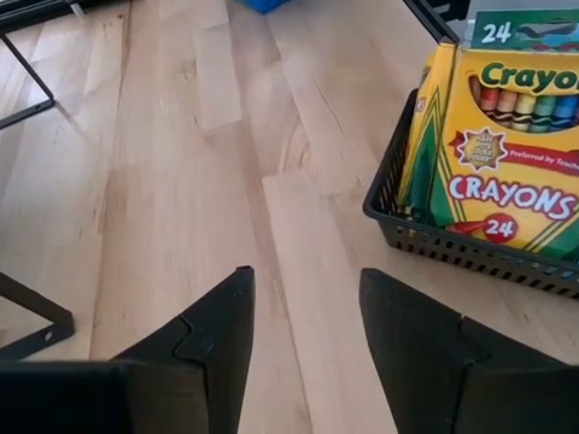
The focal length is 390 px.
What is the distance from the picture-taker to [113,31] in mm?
522

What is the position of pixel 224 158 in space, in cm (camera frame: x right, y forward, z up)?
(-5.7, 34.4, 5.2)

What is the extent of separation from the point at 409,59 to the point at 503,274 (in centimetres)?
23.7

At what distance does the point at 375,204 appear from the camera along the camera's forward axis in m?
0.232

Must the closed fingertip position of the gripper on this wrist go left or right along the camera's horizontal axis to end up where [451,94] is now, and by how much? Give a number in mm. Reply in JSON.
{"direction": "right", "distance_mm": 73}

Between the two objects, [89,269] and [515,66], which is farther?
[89,269]

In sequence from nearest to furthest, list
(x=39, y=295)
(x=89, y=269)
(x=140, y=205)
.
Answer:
(x=39, y=295)
(x=89, y=269)
(x=140, y=205)

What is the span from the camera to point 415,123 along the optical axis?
0.246 metres

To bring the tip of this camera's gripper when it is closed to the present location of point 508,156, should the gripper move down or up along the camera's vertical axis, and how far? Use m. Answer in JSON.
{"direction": "up", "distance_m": 0.049}

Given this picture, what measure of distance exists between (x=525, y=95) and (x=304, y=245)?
15.7 centimetres

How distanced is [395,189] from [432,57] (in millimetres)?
82

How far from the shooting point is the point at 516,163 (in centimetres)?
18.8

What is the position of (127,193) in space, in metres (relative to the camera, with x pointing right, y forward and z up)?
(-0.144, 0.339, 0.021)

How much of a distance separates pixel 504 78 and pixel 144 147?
1.003ft

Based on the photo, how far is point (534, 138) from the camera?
182 millimetres

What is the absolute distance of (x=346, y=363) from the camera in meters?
0.227

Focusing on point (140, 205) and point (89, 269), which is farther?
point (140, 205)

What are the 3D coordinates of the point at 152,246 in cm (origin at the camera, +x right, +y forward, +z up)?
(-10.7, 30.1, -2.3)

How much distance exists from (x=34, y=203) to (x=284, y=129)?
242 millimetres

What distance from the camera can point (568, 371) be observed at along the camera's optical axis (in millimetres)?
41

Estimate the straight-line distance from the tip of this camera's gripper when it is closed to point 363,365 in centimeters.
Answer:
13.7

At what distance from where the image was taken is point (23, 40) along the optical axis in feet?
1.853

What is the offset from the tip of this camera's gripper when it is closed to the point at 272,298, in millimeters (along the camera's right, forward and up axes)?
(-18, 149, -34)

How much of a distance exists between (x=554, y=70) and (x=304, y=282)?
0.571 feet

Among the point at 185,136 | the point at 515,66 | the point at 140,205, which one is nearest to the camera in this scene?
the point at 515,66

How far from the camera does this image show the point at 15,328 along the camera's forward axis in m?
0.279
